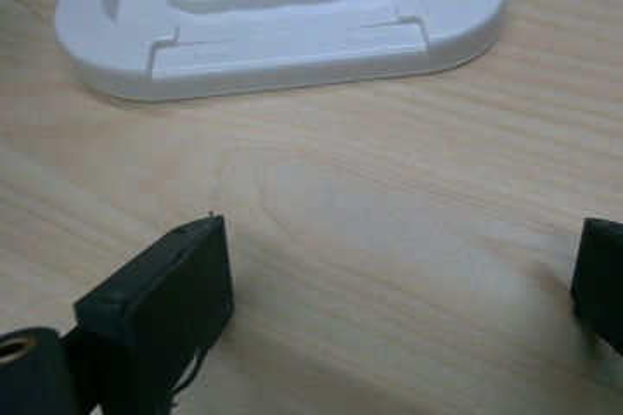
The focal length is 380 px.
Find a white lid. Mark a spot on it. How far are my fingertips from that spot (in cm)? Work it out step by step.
Where the fingertips would meet: at (396, 229), depth ≈ 11.2 cm
White lid: at (156, 49), depth ≈ 12.8 cm
Ahead = object depth - fingertip depth = 12.8 - 11.2 = 1.6 cm
Right of the fingertips ≈ -8.0 cm
Down from the fingertips ≈ -6.1 cm
Distance = sqrt(ahead^2 + right^2 + down^2) = sqrt(1.6^2 + (-8.0)^2 + (-6.1)^2) = 10.2 cm
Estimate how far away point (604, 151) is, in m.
0.119
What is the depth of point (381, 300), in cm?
9.8
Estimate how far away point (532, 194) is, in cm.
11.2
